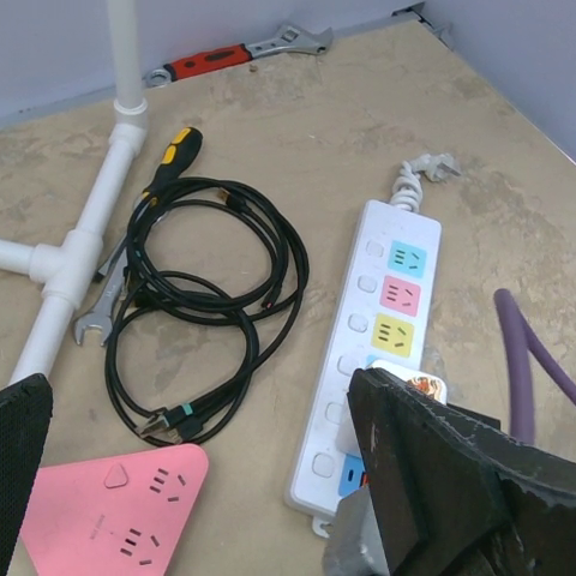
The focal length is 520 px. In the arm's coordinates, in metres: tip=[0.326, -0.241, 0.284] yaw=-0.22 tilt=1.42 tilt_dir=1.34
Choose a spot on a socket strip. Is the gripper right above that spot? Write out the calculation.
Socket strip: at (379, 329)
Going straight down, the gripper lands at: (187, 519)
Gap right in the image ≈ 0.155 m
Gap up in the image ≈ 0.151 m
Image right, in the arm's axes = (cos(yaw), sin(yaw)) = (cos(-0.22), sin(-0.22)) = (0.976, -0.218)
Image up, in the arm's axes = (-sin(yaw), cos(yaw)) = (0.218, 0.976)
Move = gap right * image right + gap up * image up = 0.155 * (0.976, -0.218) + 0.151 * (0.218, 0.976) = (0.184, 0.114) m
Goal = tip + move = (0.326, -0.241) + (0.184, 0.114) = (0.510, -0.127) m
Distance to move = sqrt(0.184^2 + 0.114^2) = 0.216 m
Lined up (within 0.02 m)? 0.216 >= 0.02, so no
